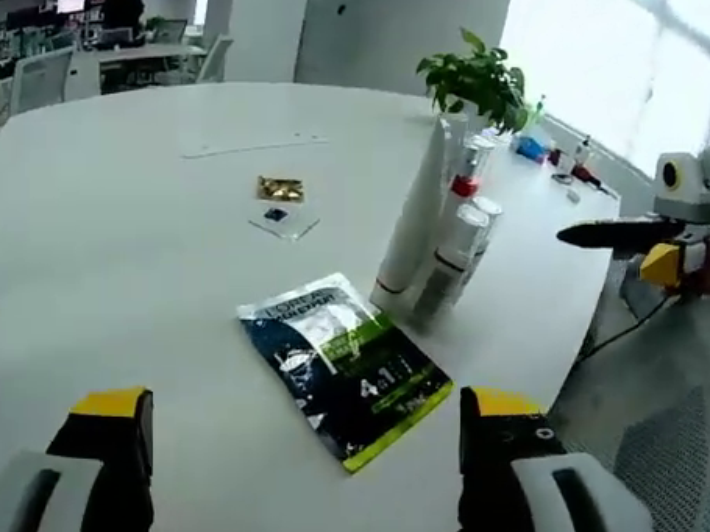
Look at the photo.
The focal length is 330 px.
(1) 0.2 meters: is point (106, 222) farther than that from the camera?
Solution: Yes
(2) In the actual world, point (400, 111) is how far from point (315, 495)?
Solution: 1.15 meters
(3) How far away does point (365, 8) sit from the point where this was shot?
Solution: 2.55 meters
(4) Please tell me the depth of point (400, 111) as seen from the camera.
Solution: 1.07 meters
